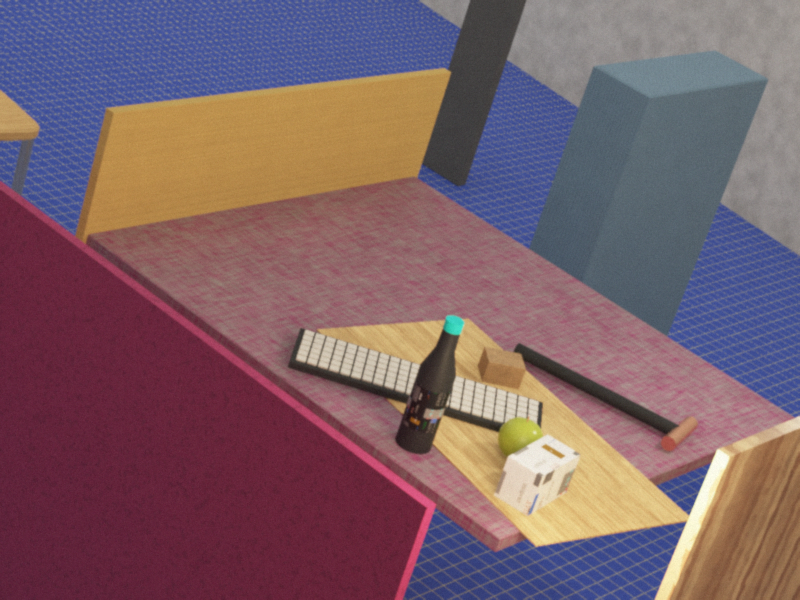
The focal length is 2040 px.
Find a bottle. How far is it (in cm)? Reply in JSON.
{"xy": [430, 392], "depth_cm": 318.9}
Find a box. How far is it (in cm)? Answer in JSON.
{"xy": [501, 367], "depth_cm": 350.7}
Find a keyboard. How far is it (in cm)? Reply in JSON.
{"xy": [400, 379], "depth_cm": 340.2}
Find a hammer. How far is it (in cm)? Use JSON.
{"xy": [612, 398], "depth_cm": 356.2}
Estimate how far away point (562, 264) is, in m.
4.794
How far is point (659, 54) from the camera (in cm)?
714.6
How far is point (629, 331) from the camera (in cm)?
388.4
